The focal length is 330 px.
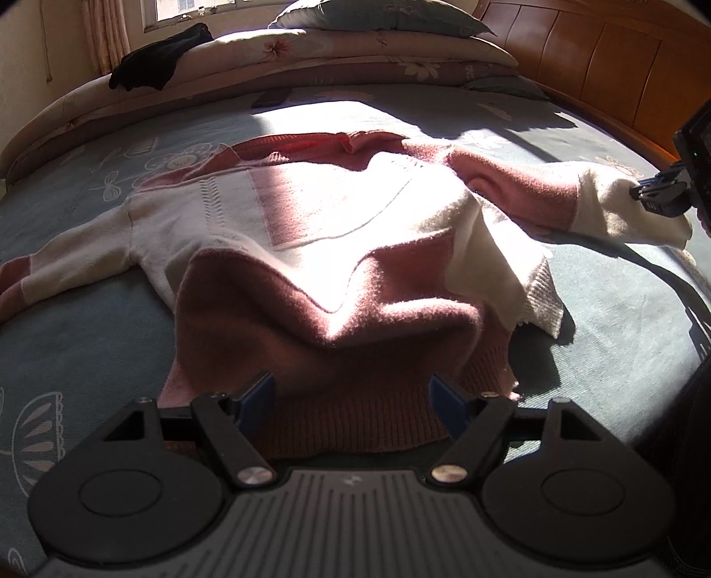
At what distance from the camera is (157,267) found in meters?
0.272

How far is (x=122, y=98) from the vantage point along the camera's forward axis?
0.633m

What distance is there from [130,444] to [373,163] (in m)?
0.398

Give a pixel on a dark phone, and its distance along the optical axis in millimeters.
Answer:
[271, 98], 722 millimeters

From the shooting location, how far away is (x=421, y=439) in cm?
18.4

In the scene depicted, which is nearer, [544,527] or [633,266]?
[544,527]

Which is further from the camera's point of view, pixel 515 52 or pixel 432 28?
pixel 515 52

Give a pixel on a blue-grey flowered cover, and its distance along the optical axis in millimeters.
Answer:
(89,337), 231 millimeters

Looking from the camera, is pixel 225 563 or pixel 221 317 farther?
pixel 221 317

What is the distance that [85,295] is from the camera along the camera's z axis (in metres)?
0.264

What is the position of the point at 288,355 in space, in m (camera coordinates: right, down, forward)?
(-0.035, 0.030, 0.179)

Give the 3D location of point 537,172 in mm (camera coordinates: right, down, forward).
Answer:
(226, -157, 339)

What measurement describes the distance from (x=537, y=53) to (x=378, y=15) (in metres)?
0.783

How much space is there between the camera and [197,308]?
17.7cm

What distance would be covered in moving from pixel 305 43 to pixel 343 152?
0.626 metres

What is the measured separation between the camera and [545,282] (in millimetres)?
245

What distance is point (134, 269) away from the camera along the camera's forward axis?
0.948 ft

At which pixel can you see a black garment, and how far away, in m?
(160,58), 0.595 m

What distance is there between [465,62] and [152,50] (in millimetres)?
1018

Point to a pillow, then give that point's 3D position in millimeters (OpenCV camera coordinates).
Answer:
[381, 19], at (90, -845, 729)

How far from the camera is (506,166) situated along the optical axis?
334 mm
